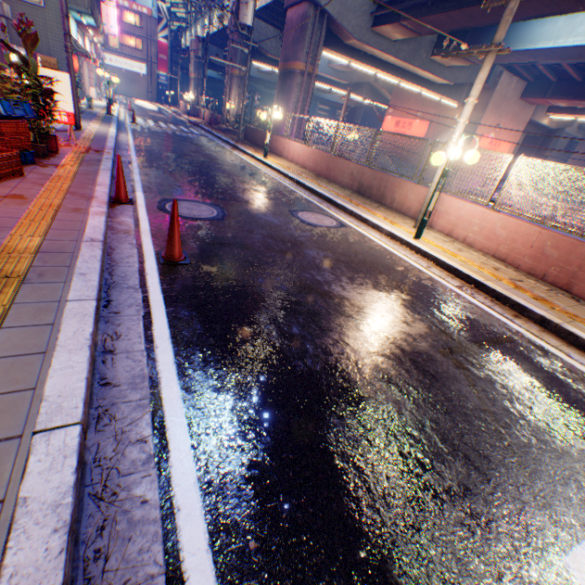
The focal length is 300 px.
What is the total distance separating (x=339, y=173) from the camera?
1247 centimetres

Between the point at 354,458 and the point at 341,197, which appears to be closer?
the point at 354,458

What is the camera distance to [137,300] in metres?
3.25

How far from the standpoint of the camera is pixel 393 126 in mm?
33295

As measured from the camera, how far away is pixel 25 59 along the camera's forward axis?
6318 millimetres

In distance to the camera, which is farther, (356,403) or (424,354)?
(424,354)

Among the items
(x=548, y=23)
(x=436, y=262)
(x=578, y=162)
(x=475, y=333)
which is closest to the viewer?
(x=475, y=333)

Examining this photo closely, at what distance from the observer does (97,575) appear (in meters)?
1.39

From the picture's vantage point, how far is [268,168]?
46.0 feet

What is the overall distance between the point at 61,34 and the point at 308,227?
55.8ft

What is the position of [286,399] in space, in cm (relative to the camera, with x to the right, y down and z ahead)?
(-5, 91, 254)

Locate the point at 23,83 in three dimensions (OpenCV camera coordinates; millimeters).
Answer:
(-5421, -4207, 5985)

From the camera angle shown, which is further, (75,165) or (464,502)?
(75,165)

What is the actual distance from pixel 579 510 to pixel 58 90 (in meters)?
12.0

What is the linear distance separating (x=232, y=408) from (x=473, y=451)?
2037 mm

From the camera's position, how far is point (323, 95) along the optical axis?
53660 mm

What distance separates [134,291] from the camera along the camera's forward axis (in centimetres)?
338

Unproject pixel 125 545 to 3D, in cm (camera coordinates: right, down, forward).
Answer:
(-85, 128, 150)

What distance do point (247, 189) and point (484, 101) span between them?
2688cm

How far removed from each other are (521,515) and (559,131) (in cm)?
4440

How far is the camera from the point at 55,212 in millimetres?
4240

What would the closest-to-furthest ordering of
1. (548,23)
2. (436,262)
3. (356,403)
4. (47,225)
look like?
(356,403), (47,225), (436,262), (548,23)

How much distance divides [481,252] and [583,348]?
366cm
